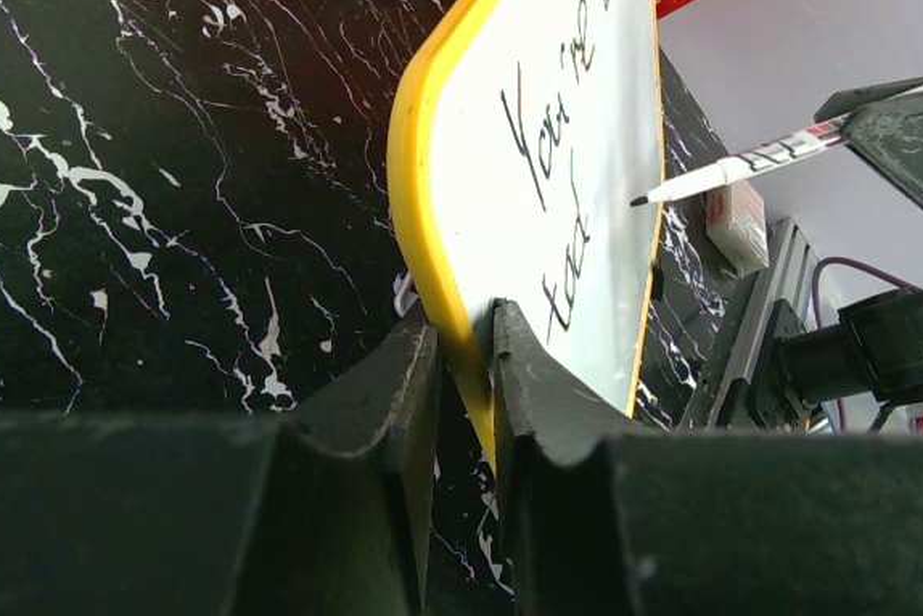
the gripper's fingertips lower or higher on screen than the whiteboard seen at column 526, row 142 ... Lower.
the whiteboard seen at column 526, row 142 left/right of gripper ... Right.
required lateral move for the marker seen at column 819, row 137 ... Right.
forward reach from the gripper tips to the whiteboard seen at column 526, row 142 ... 4.5 centimetres.
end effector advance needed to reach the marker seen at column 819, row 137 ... 9.3 centimetres.
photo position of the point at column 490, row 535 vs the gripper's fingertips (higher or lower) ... Lower.
